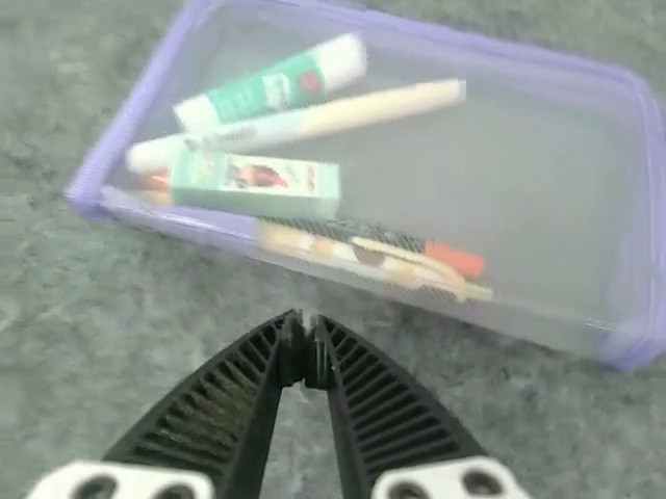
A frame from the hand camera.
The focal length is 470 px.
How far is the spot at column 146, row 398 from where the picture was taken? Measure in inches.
It's about 6.4 in away.
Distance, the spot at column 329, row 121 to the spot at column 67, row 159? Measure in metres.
It's about 0.110 m.
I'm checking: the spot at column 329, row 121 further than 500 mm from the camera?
No.
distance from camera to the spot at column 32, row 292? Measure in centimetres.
About 17.3 cm.
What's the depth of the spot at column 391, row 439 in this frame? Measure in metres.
Looks like 0.087 m.
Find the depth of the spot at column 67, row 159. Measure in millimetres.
It's 195 mm away.
